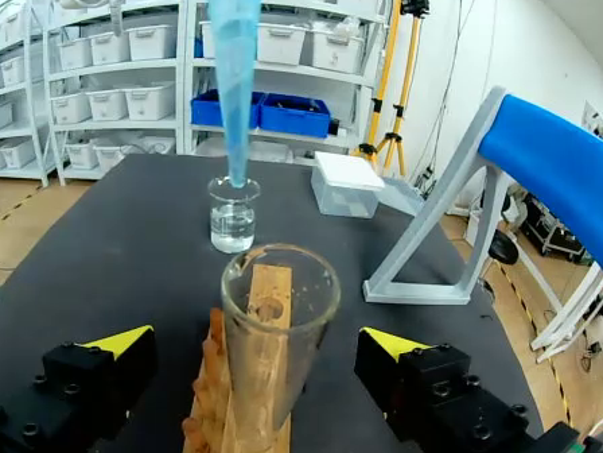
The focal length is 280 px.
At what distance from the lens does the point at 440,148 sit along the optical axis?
234.8 centimetres

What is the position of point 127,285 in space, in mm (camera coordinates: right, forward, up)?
(-199, 279, -68)

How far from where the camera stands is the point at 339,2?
1.278 meters

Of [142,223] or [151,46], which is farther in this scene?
[151,46]

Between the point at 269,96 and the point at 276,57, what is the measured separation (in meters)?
0.606

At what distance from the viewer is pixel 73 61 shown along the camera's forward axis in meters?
1.268

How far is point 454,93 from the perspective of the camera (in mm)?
2060

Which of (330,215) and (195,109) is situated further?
(195,109)

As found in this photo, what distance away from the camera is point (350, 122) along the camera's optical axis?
218.9cm

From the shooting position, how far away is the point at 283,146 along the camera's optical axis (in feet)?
6.766

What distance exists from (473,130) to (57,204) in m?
2.365

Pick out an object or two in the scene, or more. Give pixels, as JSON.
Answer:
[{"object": "test tube", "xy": [277, 321]}]

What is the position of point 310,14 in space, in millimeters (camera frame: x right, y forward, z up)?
(117, 1519, 1412)

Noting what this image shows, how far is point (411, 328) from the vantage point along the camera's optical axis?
302 mm

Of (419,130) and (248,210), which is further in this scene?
(419,130)

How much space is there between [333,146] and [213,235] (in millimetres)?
1997

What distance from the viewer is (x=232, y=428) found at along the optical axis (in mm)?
118

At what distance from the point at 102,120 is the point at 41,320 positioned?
192.7 centimetres
